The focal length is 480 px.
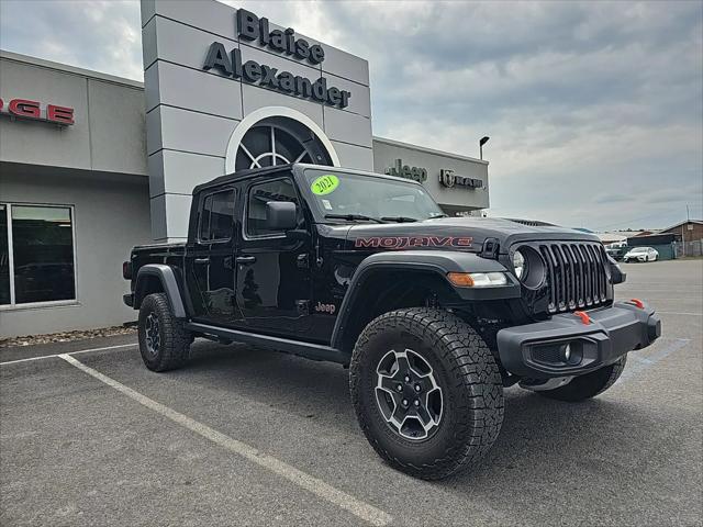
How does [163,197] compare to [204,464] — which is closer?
[204,464]

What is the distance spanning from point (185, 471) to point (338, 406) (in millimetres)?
1471

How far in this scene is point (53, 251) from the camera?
9086mm

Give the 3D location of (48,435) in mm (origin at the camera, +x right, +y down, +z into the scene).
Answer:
(-2244, 1275, 3570)

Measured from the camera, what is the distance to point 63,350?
720cm

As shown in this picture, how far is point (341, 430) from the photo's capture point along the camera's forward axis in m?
3.50

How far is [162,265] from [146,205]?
17.5 feet

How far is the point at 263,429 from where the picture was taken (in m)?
3.54

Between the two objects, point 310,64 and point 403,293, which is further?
point 310,64

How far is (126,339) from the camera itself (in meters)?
8.12

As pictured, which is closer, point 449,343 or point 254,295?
point 449,343

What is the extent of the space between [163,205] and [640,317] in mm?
7582

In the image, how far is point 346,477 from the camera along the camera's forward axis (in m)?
2.78

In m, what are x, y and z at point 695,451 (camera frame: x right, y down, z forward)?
(2.18, 1.19, 3.04)

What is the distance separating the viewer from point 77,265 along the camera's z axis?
934 centimetres

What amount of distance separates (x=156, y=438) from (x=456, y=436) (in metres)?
2.17

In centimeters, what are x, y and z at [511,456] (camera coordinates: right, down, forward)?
(101, 121, 303)

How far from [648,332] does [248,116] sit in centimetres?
843

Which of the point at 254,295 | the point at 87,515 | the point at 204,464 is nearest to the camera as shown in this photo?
the point at 87,515

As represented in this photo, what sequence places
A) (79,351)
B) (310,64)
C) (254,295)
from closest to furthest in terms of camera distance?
(254,295), (79,351), (310,64)

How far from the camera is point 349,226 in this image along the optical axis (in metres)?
3.46

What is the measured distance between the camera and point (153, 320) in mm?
5426

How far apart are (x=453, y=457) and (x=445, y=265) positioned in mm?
1024
